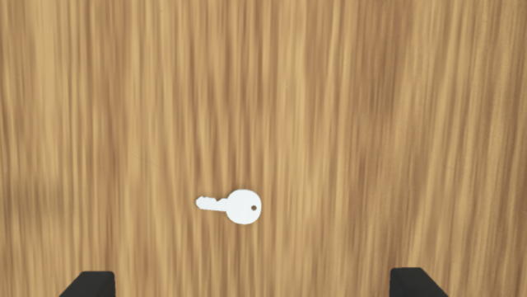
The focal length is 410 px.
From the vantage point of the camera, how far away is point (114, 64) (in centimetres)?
26.0

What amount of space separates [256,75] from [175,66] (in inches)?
2.04

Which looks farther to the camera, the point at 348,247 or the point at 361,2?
the point at 348,247

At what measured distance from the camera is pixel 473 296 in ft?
0.922

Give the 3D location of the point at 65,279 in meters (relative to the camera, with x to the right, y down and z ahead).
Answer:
(-0.134, 0.089, 0.280)

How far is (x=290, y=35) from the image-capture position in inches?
10.11

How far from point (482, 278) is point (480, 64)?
14.3 centimetres

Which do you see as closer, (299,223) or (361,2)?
(361,2)

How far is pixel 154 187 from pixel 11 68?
117 mm

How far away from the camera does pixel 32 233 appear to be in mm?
275

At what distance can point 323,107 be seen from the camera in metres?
0.263

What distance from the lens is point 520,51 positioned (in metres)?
0.258

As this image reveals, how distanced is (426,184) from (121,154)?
0.201 meters

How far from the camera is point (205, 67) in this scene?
260 millimetres

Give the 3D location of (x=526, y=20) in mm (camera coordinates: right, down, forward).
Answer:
(163, -79, 255)

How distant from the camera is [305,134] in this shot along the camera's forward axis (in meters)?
0.266
